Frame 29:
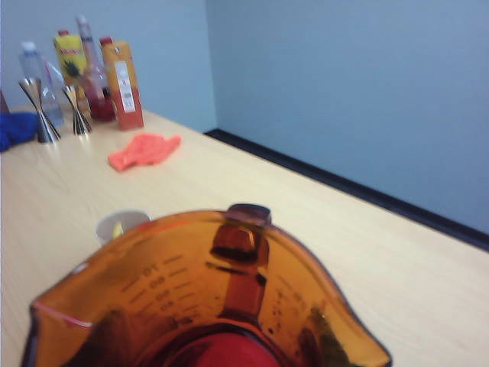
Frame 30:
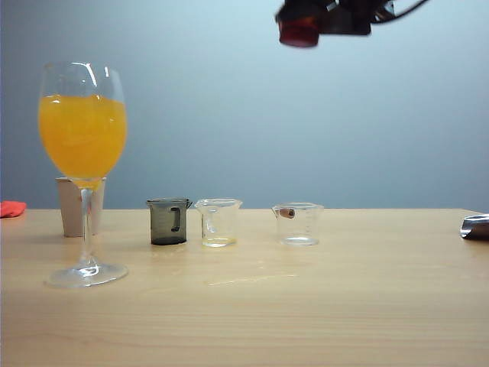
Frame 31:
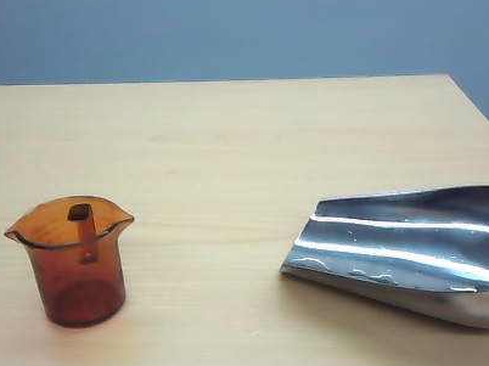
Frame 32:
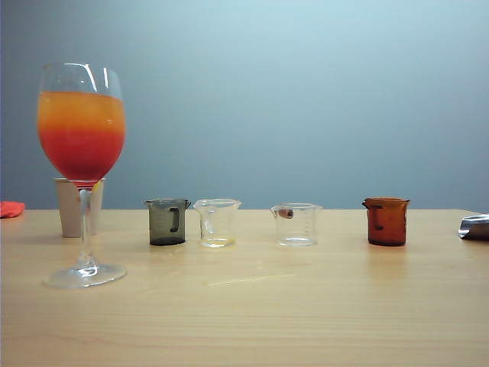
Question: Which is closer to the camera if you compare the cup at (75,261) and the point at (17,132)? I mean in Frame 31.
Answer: I'd say the cup at (75,261).

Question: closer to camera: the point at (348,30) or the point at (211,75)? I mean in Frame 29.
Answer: the point at (348,30)

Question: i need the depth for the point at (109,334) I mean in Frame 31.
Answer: Around 0.32 metres.

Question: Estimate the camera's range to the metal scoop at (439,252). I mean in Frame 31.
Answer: Close to 0.35 metres.

